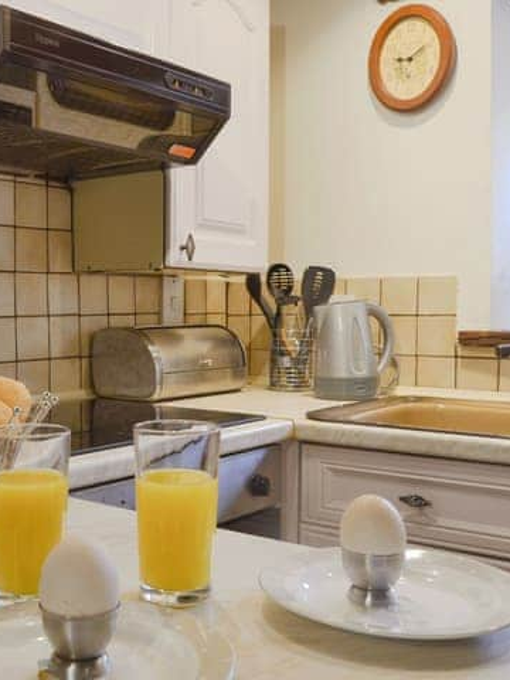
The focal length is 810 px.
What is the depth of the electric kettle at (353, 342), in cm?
203.3
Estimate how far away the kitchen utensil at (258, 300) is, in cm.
241.0
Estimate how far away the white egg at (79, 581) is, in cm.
50.6
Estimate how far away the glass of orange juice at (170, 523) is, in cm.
66.7
